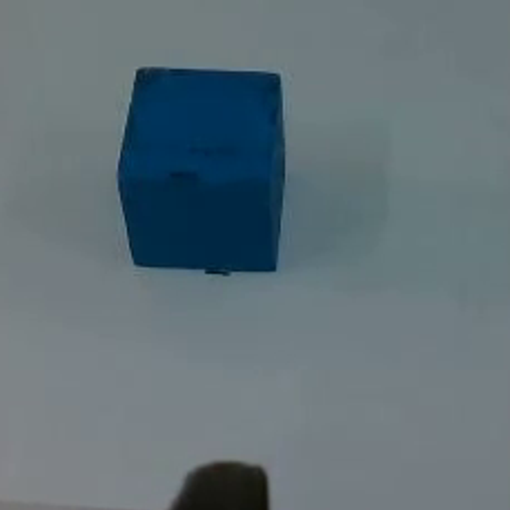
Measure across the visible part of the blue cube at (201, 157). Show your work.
Physical span ≈ 6.8 cm
Edges: (198, 270), (205, 70)
Span in pixels = √((205 - 198)² + (270 - 70)²) = 200 px
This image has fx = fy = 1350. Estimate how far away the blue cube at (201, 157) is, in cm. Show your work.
Distance from the camera = focal length · physical span / span in pixels = 1350 · 6.8 / 200 = 45.9 cm
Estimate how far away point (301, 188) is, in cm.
49.0
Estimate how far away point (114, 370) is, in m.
0.441
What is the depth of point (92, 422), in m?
0.429
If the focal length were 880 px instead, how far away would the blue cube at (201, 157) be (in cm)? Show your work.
Distance from the camera = focal length · physical span / span in pixels = 880 · 6.8 / 200 = 29.9 cm
